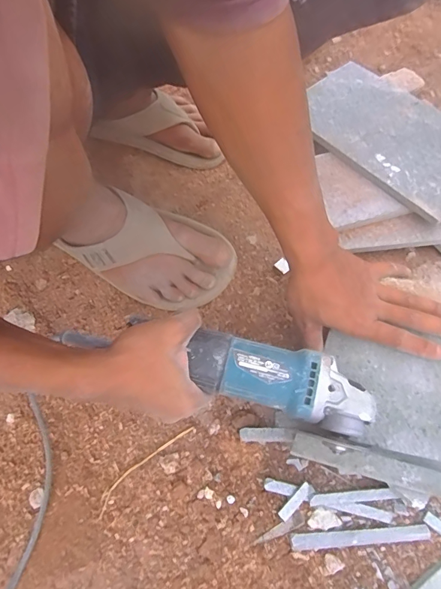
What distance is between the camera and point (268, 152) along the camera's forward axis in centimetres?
32.2

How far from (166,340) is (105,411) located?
20.3cm

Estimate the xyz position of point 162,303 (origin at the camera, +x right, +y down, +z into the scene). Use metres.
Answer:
(-0.072, 0.011, 0.483)

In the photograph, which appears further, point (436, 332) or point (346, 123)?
point (346, 123)

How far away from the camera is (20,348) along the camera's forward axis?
0.30 m

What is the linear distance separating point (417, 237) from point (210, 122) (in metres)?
0.34

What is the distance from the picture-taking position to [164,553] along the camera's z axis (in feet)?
1.42

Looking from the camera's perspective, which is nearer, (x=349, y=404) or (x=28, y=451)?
(x=349, y=404)

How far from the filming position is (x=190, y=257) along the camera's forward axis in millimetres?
479

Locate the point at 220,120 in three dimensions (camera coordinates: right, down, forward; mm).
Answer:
(0, -139, 313)

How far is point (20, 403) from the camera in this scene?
483 mm

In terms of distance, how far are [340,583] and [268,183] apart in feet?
1.40

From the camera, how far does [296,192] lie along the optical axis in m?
0.34

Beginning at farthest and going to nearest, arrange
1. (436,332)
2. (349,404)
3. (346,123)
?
(346,123), (436,332), (349,404)

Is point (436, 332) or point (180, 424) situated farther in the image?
point (180, 424)

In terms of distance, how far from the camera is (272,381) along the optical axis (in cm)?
35.9

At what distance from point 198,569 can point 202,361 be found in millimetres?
244

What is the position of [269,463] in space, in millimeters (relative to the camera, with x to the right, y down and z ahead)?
(58, 199, 463)

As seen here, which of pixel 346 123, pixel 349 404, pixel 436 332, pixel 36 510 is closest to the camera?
pixel 349 404

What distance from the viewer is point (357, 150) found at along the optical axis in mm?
548

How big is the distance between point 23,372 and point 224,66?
0.27 m

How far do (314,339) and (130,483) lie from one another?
0.891ft

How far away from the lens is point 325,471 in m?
0.45
